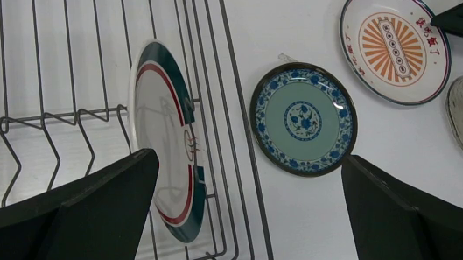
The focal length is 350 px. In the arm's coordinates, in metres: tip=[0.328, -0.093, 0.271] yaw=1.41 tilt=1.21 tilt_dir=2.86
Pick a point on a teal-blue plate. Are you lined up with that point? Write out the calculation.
Teal-blue plate: at (303, 116)
Spot straight below the gripper: (189, 197)
Error right in the picture ~ 0.146 m
Error up in the picture ~ 0.114 m
Picture right, in the arm's axes = (cos(yaw), sin(yaw)) = (cos(1.41), sin(1.41)) = (0.160, 0.987)
Picture up, in the arm's axes = (-sin(yaw), cos(yaw)) = (-0.987, 0.160)
Move = error right * picture right + error up * picture up = 0.146 * (0.160, 0.987) + 0.114 * (-0.987, 0.160) = (-0.089, 0.162) m
Goal = tip + move = (0.328, -0.093) + (-0.089, 0.162) = (0.239, 0.069) m
Length of the move = sqrt((-0.089)**2 + 0.162**2) = 0.185 m
Lined up (within 0.02 m)? 0.185 >= 0.02, so no
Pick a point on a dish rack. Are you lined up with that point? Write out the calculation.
Dish rack: at (73, 3)
Spot straight below the gripper: (189, 197)
Error right in the picture ~ -0.145 m
Error up in the picture ~ 0.220 m
Picture right, in the arm's axes = (cos(yaw), sin(yaw)) = (cos(1.41), sin(1.41)) = (0.160, 0.987)
Picture up, in the arm's axes = (-sin(yaw), cos(yaw)) = (-0.987, 0.160)
Move = error right * picture right + error up * picture up = -0.145 * (0.160, 0.987) + 0.220 * (-0.987, 0.160) = (-0.240, -0.108) m
Goal = tip + move = (0.328, -0.093) + (-0.240, -0.108) = (0.088, -0.201) m
Length of the move = sqrt((-0.240)**2 + (-0.108)**2) = 0.263 m
Lined up (within 0.02 m)? 0.263 >= 0.02, so no
